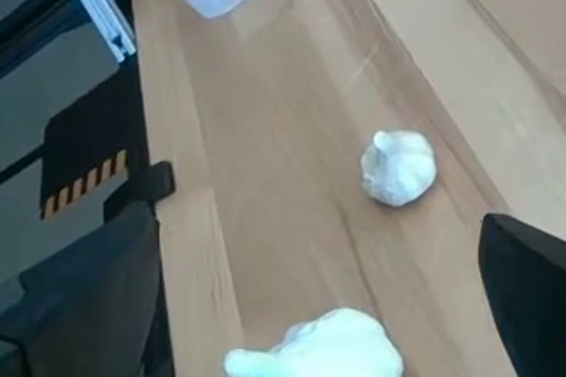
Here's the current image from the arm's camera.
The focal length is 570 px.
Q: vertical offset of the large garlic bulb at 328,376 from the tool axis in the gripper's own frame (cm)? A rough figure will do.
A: 10 cm down.
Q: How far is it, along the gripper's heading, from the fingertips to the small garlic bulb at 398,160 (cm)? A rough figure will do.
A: 14 cm.
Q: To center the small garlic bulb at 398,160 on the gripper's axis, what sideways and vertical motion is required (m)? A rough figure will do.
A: 0.05 m right, 0.05 m down.
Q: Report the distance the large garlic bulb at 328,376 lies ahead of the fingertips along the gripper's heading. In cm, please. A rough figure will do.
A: 6 cm.
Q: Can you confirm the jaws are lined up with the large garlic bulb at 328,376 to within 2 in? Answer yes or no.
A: No.
